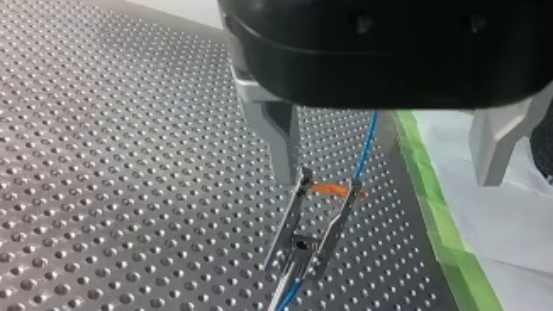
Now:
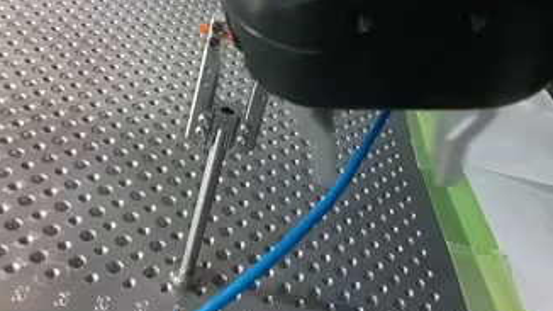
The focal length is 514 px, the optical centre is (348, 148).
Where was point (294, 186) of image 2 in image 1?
[327, 288]
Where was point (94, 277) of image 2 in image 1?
out of view
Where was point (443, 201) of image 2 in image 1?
[465, 297]
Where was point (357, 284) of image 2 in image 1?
out of view
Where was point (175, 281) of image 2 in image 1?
out of view
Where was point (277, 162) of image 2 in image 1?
hidden
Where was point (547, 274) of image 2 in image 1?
out of view
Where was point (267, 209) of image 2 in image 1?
out of view
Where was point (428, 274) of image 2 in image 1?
out of view
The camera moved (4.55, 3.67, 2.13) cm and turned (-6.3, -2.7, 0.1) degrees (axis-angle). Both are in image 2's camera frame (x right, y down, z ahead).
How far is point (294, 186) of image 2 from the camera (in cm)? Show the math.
Match in image 1: (327, 288)
Lens distortion: small
Without the rotation = (327, 288) rotated by (6.3, 2.7, -0.1) degrees = (352, 229)
Shift in x = 352 − 294 = 58 px
Pixels from centre = 352 − 348 = 4 px
Depth = (focal length × move right − pixels from centre × move ahead) / shift = (514 × 4.55 − 4 × 2.13) / 58 = (2338.7 − 8.52) / 58 = 2330.18 / 58 = 40.2 cm
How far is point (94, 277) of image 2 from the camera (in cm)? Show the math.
Match in image 1: out of view, so can't triangulate
Estimated depth ≈ 29.1 cm
